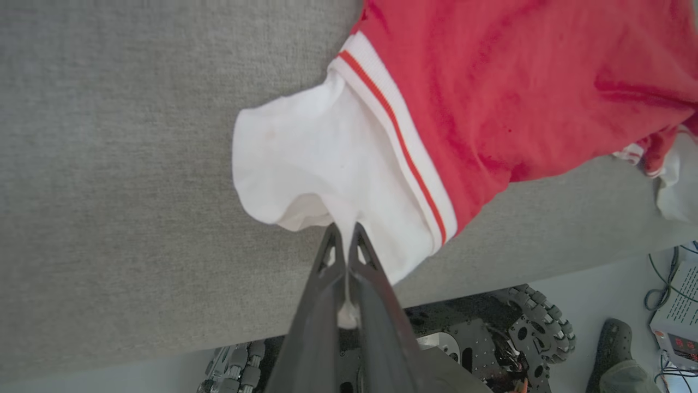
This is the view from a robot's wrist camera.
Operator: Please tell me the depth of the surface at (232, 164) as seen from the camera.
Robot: 118 millimeters
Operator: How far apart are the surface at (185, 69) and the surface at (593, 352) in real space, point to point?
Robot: 1328 millimeters
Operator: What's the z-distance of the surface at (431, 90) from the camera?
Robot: 135 millimeters
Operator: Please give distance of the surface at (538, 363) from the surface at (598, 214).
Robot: 459 millimeters
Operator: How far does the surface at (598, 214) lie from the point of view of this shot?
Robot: 206 millimeters
